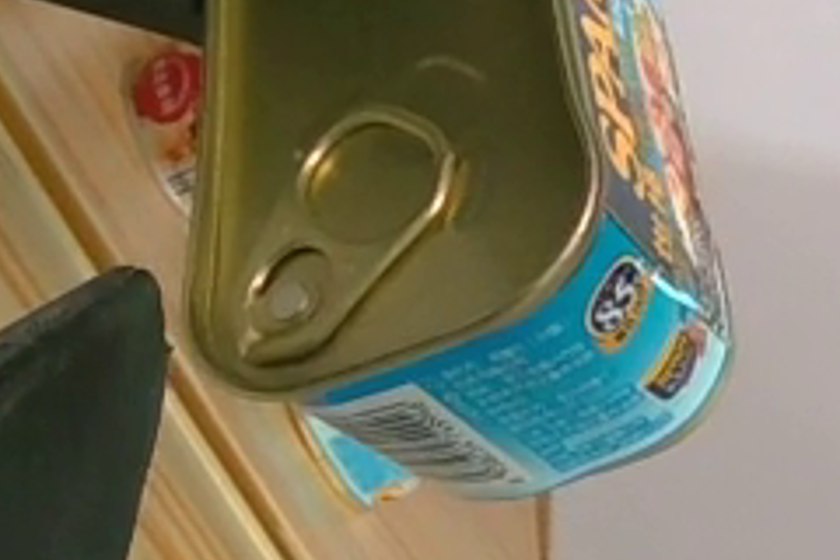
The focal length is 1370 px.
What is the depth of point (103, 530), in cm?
12.7
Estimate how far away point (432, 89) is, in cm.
16.6
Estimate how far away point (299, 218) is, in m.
0.164
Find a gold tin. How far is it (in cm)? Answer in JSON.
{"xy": [453, 250], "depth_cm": 15.3}
